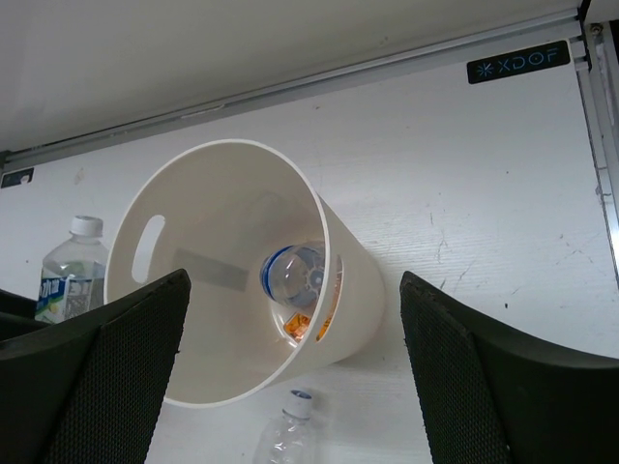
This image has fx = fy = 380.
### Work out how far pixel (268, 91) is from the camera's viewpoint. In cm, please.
Roughly 61.3 centimetres.

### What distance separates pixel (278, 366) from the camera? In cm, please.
I'd estimate 40.4 centimetres.

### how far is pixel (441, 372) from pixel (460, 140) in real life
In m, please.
About 0.425 metres, straight-line.

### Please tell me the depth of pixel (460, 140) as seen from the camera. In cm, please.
46.7 centimetres or so.

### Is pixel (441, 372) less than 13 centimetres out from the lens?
Yes

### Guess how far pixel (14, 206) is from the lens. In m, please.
Depth: 0.809 metres.

